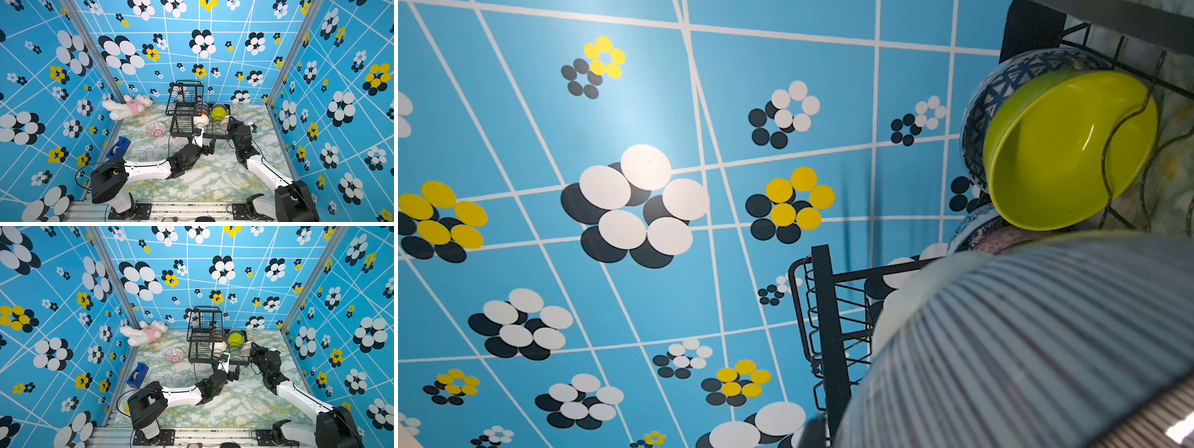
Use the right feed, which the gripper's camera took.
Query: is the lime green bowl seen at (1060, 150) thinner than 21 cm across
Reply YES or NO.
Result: YES
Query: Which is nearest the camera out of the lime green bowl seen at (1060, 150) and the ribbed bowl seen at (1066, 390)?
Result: the ribbed bowl
